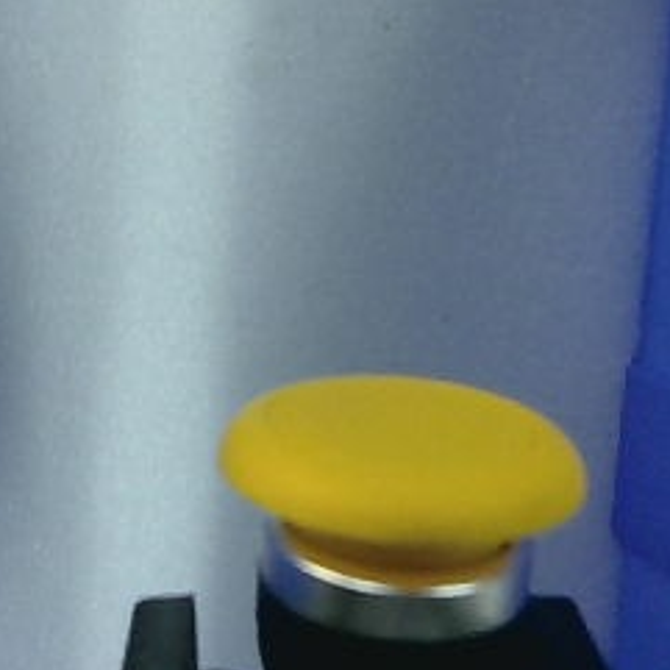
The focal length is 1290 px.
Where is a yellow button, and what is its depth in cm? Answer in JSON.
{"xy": [393, 474], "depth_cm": 14.1}
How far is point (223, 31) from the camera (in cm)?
24.0
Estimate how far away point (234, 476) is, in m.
0.147
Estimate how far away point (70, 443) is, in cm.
24.2
